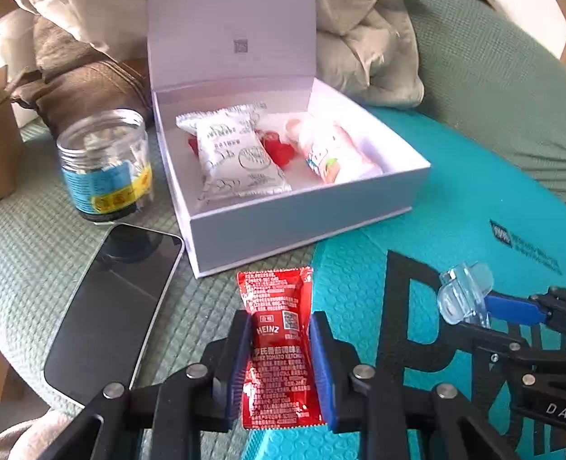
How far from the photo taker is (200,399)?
0.221 feet

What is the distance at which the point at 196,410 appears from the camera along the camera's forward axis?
6.3 centimetres

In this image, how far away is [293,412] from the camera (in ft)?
0.309

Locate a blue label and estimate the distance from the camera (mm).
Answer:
(94, 185), 172 mm

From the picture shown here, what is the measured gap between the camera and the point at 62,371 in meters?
0.121

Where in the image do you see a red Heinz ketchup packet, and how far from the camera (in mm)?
[278, 342], 111 mm

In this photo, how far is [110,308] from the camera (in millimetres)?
159

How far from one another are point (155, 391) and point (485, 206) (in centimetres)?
42.7

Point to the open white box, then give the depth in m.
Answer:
(290,220), 0.194 m

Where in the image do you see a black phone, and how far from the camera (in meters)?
[113,310], 0.159 meters

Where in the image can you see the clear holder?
(464,292)

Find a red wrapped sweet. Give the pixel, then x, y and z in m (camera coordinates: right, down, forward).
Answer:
(278, 152), at (-0.004, -0.081, 0.281)

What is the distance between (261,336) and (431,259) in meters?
0.197

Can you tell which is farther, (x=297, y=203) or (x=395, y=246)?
(x=395, y=246)

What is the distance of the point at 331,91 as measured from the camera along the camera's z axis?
332 millimetres

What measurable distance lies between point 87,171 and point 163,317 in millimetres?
120

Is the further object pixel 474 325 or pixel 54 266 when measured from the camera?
pixel 54 266

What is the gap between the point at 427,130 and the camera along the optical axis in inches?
17.54

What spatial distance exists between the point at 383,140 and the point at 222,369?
10.94 inches

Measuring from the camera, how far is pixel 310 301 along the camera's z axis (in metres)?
0.125

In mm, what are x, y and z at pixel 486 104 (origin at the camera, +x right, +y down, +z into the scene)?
(451, -284, 451)

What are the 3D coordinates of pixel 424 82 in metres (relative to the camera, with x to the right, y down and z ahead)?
(0.312, -0.329, 0.495)

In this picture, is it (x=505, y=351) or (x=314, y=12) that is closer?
(x=505, y=351)
